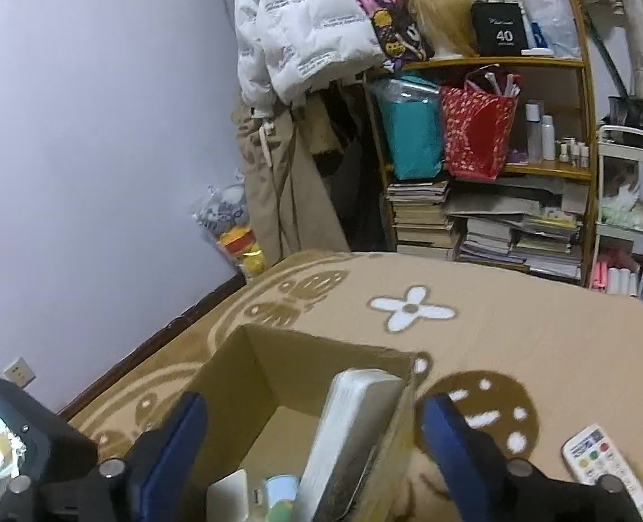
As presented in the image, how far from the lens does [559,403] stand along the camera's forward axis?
0.798 feet

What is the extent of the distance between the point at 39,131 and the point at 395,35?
1.114 meters

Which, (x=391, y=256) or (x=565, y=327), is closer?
(x=565, y=327)

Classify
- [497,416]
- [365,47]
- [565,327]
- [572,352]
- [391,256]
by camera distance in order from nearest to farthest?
[497,416], [572,352], [565,327], [391,256], [365,47]

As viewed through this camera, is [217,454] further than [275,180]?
No

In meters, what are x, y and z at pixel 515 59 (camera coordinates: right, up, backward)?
(0.511, 0.558, -0.719)

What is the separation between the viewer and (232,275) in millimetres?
1420

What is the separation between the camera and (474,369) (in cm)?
30.7

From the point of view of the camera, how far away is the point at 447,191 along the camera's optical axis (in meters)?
1.067

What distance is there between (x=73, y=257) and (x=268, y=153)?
0.721 meters

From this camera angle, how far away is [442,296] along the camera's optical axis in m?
0.430

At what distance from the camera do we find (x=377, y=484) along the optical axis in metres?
0.148

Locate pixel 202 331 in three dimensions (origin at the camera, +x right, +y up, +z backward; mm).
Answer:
(-182, -106, -506)

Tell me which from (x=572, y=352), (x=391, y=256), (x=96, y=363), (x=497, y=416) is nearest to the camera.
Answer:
(x=497, y=416)

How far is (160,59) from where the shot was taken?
1.044 m

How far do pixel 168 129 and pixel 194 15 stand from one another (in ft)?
1.768

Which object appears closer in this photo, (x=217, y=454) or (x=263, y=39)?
(x=217, y=454)

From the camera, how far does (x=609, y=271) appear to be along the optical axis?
0.833 m

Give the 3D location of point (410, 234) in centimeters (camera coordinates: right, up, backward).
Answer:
(30.1, 9.2, -116.1)

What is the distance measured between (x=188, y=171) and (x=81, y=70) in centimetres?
57.4

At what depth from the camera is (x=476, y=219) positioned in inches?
40.59

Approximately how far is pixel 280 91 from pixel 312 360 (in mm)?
771

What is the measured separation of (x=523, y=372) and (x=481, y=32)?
36.59 inches
